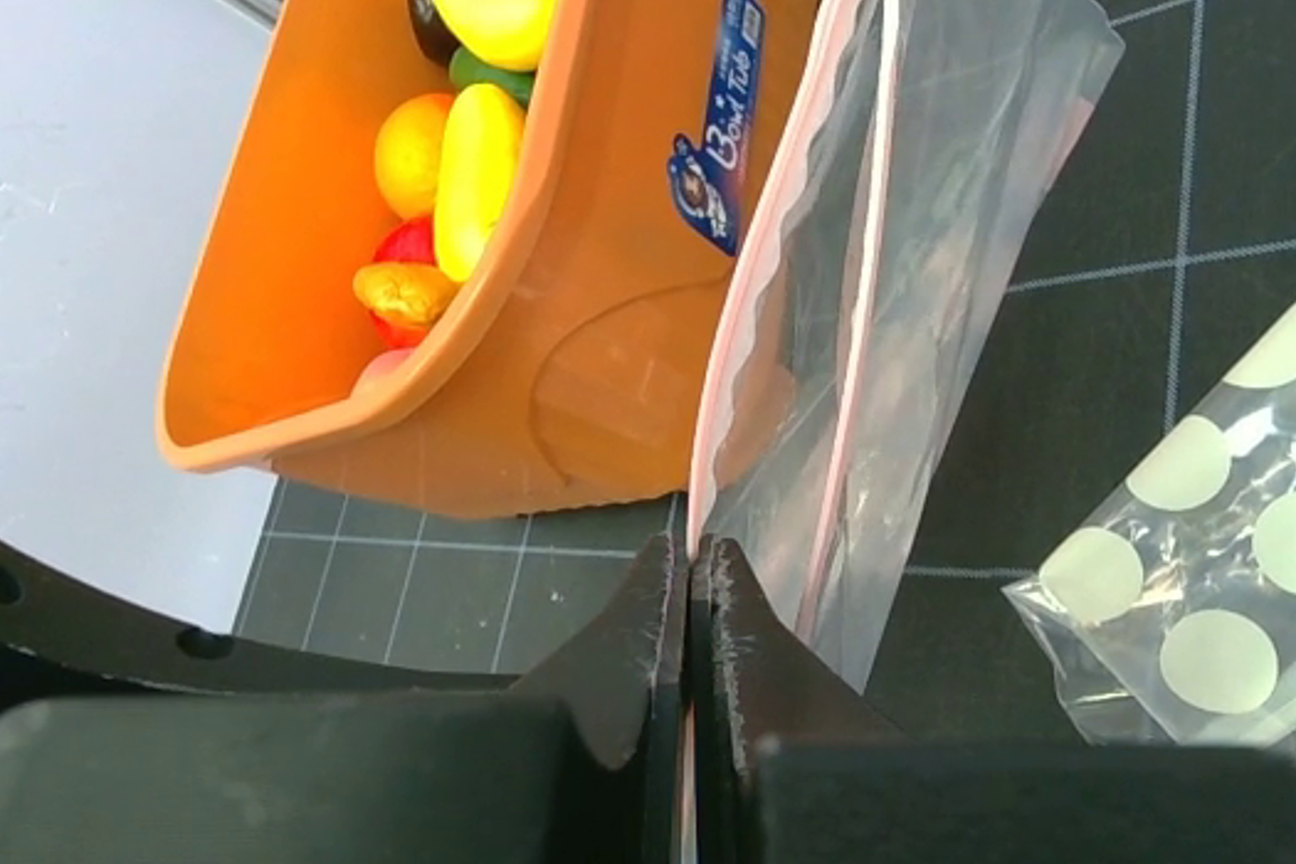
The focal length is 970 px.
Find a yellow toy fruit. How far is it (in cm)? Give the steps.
Pixel: (406, 156)
Endpoints: (398, 212), (418, 98)
Size in the image = sqrt((418 - 398)^2 + (212 - 98)^2) = 116 px
Real size: about 6.2 cm
Depth = focal length * real size / size in the image = 970 * 6.2 / 116 = 51.8 cm
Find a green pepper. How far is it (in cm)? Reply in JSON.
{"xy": [485, 70], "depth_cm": 48.5}
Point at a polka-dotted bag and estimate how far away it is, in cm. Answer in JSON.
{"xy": [1279, 588], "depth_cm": 26.0}
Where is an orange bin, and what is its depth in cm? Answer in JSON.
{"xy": [549, 393], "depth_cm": 32.4}
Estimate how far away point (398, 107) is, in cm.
54.1
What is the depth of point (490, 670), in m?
0.487
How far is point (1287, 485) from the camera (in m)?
0.264
